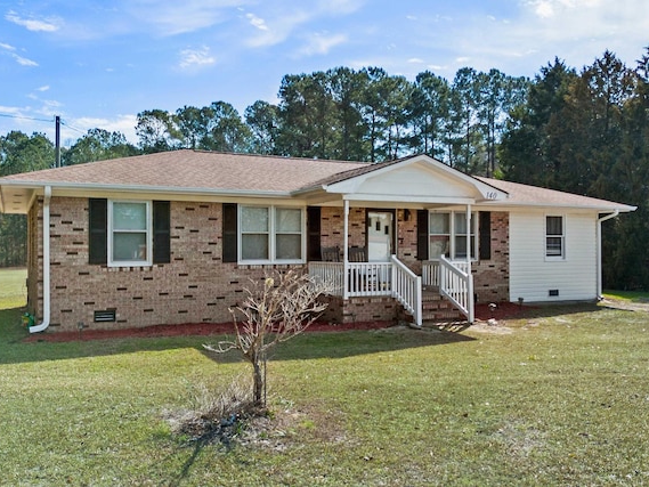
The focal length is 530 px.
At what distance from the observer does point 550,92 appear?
30.2 m

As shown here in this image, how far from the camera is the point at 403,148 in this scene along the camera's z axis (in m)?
39.1

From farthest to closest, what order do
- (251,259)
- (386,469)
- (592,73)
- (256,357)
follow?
1. (592,73)
2. (251,259)
3. (256,357)
4. (386,469)

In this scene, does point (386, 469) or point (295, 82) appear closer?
point (386, 469)

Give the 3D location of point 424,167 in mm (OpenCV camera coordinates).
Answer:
(2259, -1723, 11932)

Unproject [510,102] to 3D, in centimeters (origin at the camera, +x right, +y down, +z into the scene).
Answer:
(1486, -1132, 4251)

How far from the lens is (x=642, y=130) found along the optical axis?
21.9 m

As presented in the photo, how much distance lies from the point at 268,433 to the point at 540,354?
5386mm

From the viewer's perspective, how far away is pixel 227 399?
4916 millimetres

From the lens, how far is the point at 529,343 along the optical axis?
30.6 feet

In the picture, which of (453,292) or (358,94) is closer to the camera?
(453,292)

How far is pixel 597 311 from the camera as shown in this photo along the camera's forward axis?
13838 millimetres

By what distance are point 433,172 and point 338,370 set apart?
637cm

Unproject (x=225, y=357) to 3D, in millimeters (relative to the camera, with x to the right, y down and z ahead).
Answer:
(-1504, 1726, 7951)

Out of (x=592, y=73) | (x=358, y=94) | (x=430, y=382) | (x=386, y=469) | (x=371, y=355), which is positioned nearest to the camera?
(x=386, y=469)

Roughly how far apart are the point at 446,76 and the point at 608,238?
22.3 metres

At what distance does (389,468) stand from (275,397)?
1.92 metres

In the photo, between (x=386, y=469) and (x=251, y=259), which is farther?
(x=251, y=259)

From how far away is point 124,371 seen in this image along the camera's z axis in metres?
7.02

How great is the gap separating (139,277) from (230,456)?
7634mm

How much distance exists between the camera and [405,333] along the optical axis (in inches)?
412

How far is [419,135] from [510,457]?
3701cm

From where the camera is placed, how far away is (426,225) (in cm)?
1415
